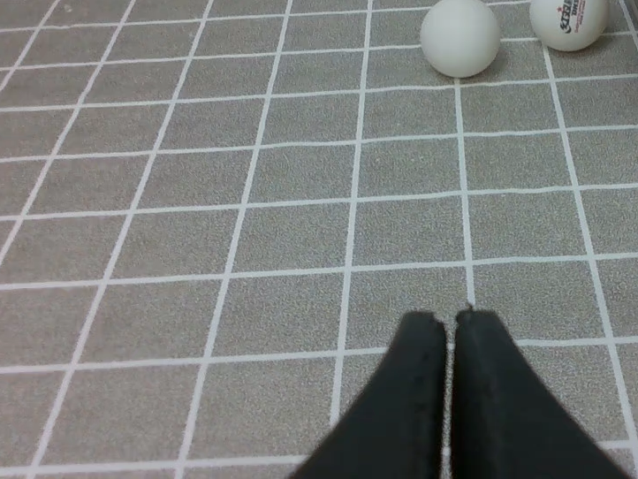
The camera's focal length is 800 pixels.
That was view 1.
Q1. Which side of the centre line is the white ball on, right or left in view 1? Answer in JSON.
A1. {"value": "right"}

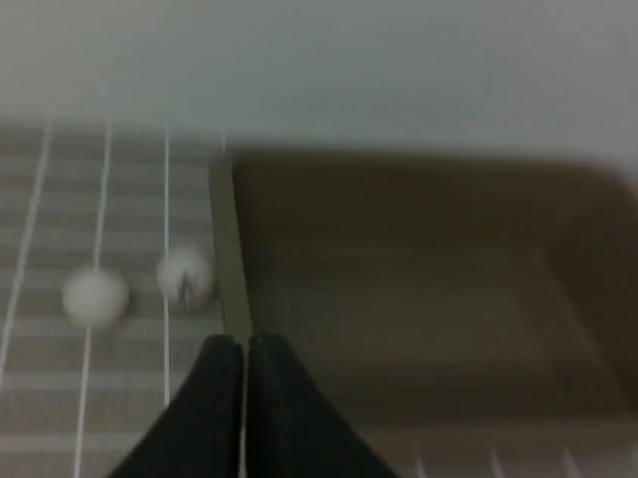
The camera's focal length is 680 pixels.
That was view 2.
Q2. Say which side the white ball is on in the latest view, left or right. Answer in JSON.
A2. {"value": "left"}

